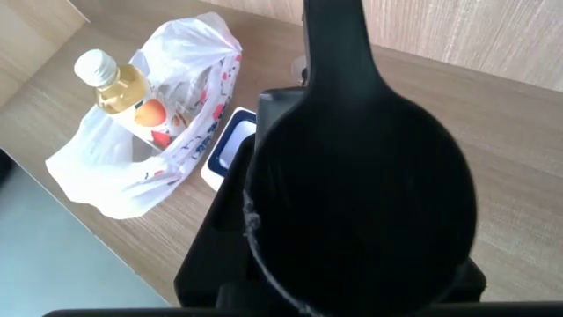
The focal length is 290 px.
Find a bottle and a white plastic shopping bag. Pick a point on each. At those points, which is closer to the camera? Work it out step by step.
Bottle: at (127, 99), depth ≈ 34.7 cm
White plastic shopping bag: at (186, 60), depth ≈ 44.6 cm
Compare the depths: 34.7 < 44.6
Closer to the camera: bottle
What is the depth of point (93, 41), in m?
0.658
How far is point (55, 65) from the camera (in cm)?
64.6
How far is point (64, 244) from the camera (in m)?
1.251
